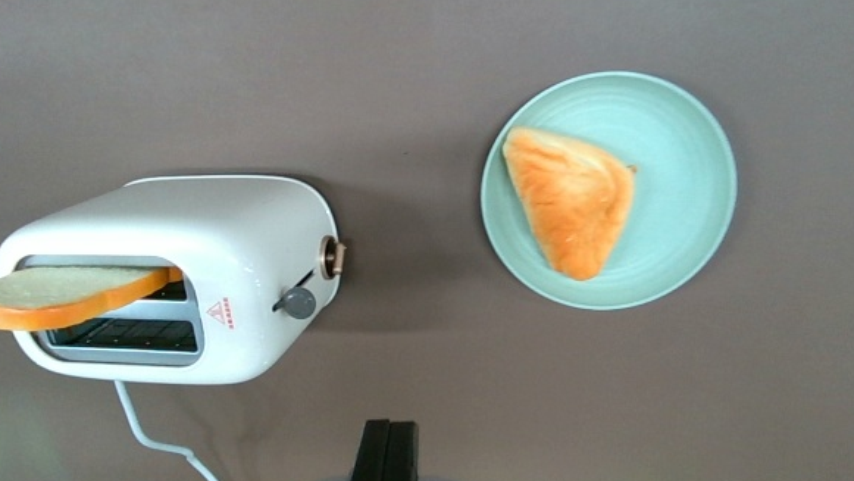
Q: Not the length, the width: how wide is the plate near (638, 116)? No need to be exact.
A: ~20 cm.
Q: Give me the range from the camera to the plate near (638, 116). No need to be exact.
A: ~45 cm.
